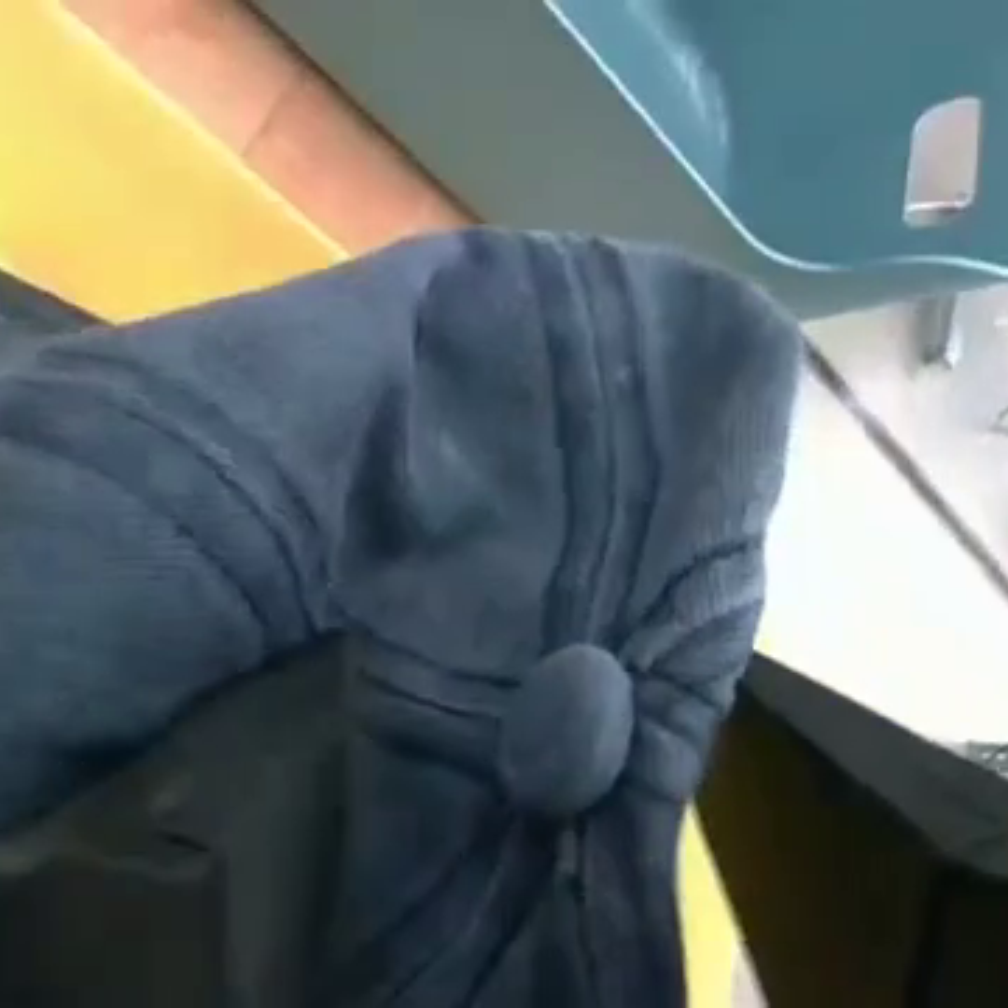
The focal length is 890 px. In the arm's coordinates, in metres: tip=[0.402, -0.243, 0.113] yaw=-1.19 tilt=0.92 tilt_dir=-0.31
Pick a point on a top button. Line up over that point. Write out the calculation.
Top button: pixel (564, 712)
Spot straight below the gripper: (509, 656)
Gap right in the image ≈ -0.013 m (as if seen from straight overhead; perspective puts the point's pixel right of the landing spot)
Gap up in the image ≈ -0.009 m
Image right, in the arm's axes = (cos(yaw), sin(yaw)) = (cos(-1.19), sin(-1.19)) = (0.372, -0.928)
Image up, in the arm's axes = (-sin(yaw), cos(yaw)) = (0.928, 0.372)
Move = gap right · image right + gap up · image up = -0.013 · (0.372, -0.928) + (-0.009) · (0.928, 0.372) = (-0.013, 0.009) m
New position = tip + move = (0.402, -0.243) + (-0.013, 0.009) = (0.389, -0.234) m
Length of the move = √((-0.013)² + 0.009²) = 0.016 m
Lined up already (within 0.02 m)? 0.016 < 0.02, so yes
